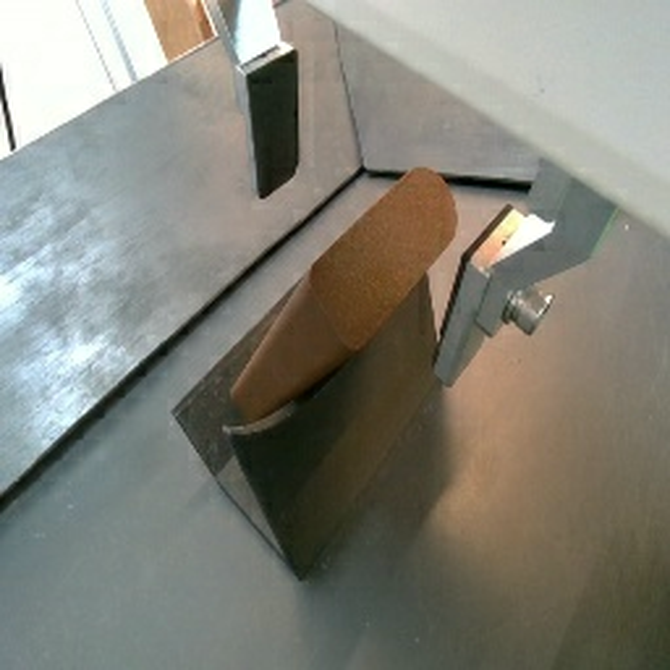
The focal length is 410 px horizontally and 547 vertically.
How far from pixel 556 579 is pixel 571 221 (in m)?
0.117

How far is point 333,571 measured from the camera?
18.8 cm

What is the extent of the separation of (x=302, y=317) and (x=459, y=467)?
0.114m

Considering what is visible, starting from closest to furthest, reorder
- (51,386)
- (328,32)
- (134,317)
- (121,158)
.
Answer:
(51,386) → (134,317) → (121,158) → (328,32)

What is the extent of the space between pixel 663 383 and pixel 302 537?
17.9 cm

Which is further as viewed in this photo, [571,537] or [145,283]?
[145,283]

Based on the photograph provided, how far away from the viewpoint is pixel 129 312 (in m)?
0.357

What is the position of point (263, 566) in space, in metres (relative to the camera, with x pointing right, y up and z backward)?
(-0.032, -0.085, -0.202)

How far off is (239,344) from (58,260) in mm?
206

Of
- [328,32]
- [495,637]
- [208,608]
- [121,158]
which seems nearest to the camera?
[495,637]

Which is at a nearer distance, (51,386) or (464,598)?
(464,598)

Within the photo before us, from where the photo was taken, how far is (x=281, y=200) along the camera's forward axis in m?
0.434

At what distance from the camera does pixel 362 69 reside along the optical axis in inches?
19.25

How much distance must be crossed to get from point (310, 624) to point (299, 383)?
82 millimetres

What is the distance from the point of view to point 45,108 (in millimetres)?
461

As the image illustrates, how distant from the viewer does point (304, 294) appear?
12.3 cm

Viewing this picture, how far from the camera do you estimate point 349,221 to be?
0.411 metres

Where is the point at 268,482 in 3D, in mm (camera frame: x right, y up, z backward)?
(-24, -44, -165)

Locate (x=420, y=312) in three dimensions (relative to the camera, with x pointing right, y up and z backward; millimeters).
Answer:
(49, 10, -215)

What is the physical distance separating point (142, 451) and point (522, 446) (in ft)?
0.800

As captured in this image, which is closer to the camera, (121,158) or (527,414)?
(527,414)

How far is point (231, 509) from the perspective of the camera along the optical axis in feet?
0.756

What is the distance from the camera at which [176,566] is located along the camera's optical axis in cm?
21.8
